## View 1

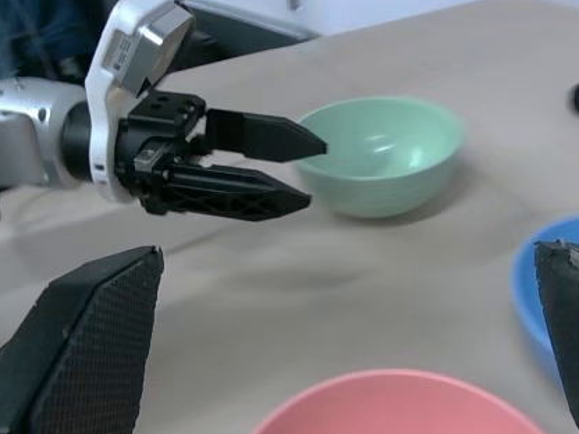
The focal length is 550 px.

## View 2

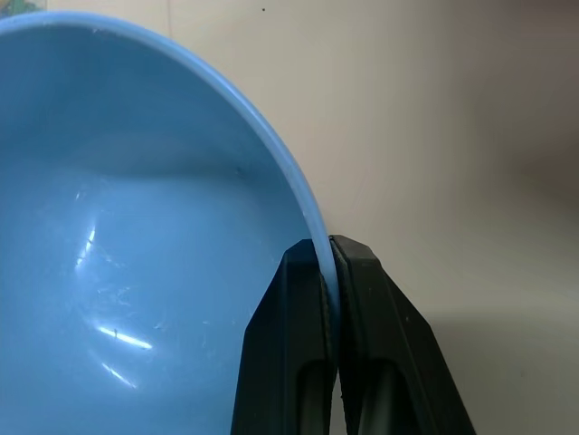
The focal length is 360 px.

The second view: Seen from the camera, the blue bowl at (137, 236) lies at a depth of 0.128 meters.
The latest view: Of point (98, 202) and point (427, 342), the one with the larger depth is point (98, 202).
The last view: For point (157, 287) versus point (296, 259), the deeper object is point (157, 287).
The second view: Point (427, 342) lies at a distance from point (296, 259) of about 0.029 meters.
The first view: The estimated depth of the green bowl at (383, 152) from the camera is 0.456 meters.
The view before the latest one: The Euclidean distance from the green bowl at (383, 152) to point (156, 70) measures 0.230 meters.
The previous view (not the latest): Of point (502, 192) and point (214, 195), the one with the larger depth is point (502, 192).
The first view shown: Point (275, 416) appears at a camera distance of 0.234 meters.
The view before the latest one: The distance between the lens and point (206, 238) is 0.409 meters.
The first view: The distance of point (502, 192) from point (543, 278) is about 0.343 meters.
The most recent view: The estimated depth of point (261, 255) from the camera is 0.112 meters.
